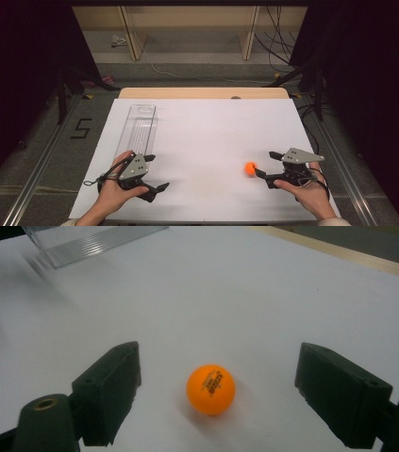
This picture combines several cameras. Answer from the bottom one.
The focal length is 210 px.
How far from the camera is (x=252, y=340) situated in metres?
0.235

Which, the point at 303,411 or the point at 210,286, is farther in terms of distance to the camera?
the point at 210,286

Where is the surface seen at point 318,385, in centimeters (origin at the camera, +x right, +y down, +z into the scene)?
(4.8, 1.9, 8.2)

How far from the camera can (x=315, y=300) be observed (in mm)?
280

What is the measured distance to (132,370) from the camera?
0.282ft

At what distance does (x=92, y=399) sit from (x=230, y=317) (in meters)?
0.215

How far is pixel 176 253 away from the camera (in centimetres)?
37.8

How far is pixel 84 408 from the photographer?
0.064 metres

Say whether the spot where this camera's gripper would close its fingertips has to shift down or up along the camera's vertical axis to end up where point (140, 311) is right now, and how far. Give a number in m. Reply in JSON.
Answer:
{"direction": "up", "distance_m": 0.042}

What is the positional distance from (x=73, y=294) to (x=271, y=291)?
0.956 feet

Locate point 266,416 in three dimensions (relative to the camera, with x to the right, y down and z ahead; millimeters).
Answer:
(58, 68, 178)

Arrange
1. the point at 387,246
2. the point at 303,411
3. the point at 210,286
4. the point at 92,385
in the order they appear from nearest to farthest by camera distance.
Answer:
the point at 92,385 → the point at 303,411 → the point at 210,286 → the point at 387,246

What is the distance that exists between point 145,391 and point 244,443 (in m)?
0.099

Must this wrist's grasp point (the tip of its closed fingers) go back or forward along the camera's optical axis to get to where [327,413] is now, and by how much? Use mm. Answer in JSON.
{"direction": "back", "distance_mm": 34}

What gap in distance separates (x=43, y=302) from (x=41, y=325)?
5.3 centimetres

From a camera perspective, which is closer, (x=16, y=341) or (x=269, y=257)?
(x=16, y=341)

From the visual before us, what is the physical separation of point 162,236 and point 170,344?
301 mm

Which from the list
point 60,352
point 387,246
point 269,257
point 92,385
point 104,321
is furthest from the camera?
point 387,246

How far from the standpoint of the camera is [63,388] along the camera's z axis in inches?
7.86

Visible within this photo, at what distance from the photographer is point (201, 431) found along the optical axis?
171 mm

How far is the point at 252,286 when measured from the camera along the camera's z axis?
11.93 inches

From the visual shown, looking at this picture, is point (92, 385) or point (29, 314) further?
point (29, 314)

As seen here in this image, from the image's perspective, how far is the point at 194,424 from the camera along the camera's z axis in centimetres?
17.5

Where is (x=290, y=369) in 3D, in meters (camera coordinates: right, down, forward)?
(0.093, 0.031, 0.208)

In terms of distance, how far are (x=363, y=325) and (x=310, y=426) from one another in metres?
0.158

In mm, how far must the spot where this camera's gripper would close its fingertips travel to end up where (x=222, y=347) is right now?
118

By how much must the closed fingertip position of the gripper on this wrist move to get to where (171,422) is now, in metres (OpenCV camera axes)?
(-0.033, 0.066, 0.064)
